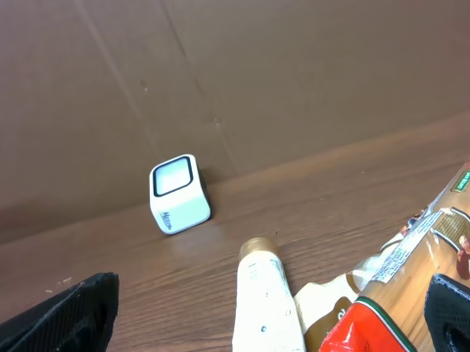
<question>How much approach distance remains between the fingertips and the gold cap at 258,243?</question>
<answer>8.6 inches</answer>
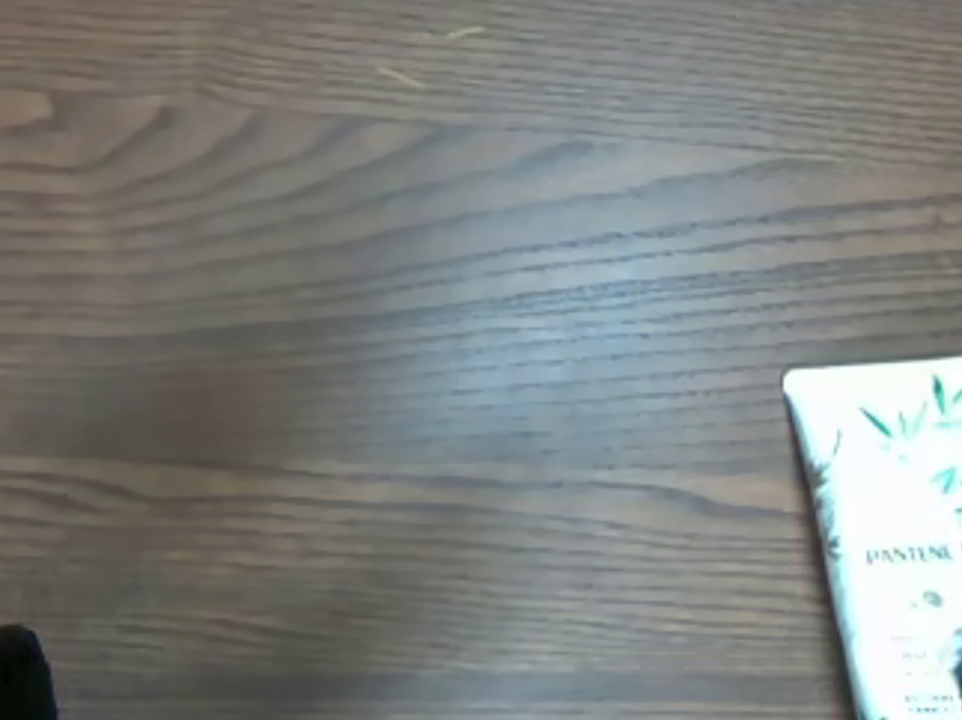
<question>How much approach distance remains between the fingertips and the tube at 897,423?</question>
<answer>9.5 inches</answer>
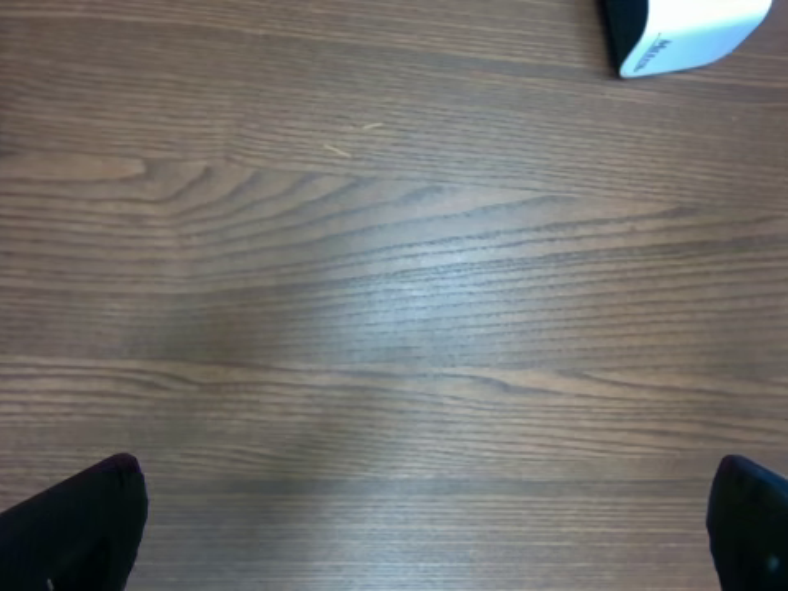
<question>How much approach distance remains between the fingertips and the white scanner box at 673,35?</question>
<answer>11.8 inches</answer>
